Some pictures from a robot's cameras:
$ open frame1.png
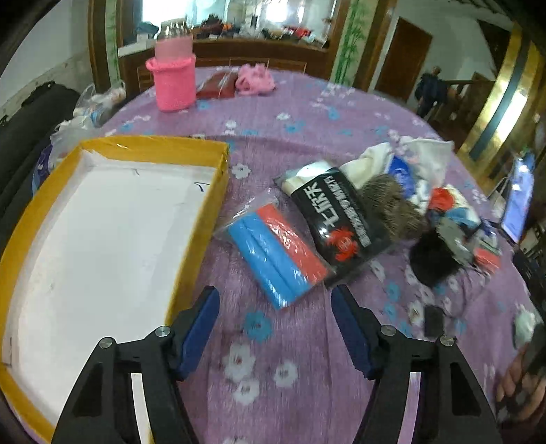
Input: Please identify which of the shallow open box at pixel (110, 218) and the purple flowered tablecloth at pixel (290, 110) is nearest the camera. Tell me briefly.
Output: The shallow open box, by the look of it.
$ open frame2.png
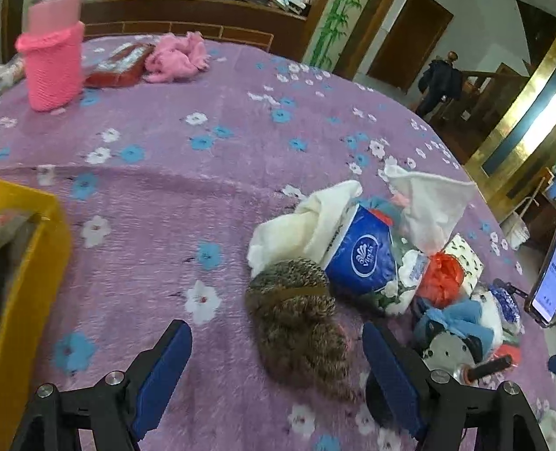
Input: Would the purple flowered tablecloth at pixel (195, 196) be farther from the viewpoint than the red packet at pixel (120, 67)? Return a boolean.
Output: false
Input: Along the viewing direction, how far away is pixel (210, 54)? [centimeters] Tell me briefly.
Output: 41 cm from the camera.
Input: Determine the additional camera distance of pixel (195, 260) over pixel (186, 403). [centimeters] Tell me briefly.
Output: by 5 cm
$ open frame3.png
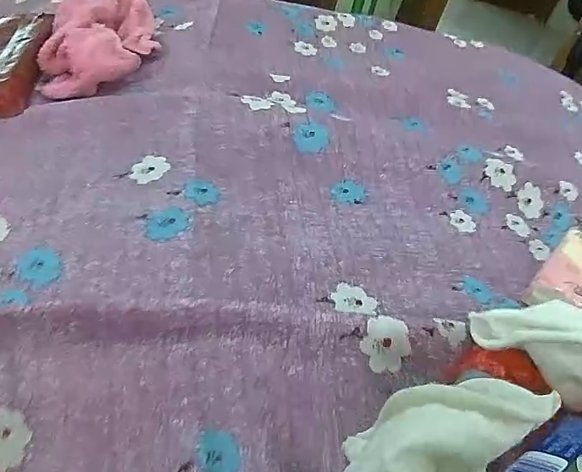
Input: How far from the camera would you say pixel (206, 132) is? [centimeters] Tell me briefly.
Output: Around 31 cm.
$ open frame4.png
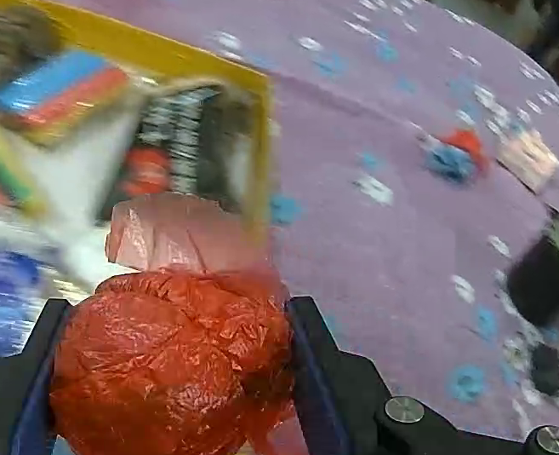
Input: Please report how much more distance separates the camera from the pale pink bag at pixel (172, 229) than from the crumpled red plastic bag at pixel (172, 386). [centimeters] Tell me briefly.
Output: The gap is 4 cm.
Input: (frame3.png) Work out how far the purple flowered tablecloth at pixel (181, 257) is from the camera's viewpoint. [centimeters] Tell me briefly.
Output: 23 cm.
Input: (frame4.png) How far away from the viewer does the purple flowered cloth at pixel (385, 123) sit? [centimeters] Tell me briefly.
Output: Looks like 45 cm.
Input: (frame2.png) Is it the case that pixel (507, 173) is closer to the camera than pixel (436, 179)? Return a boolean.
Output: false
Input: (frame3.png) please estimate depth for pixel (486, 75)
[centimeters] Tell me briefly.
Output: About 51 cm from the camera.
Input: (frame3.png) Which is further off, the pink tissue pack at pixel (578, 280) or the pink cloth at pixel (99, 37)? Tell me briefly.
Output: Farther: the pink cloth
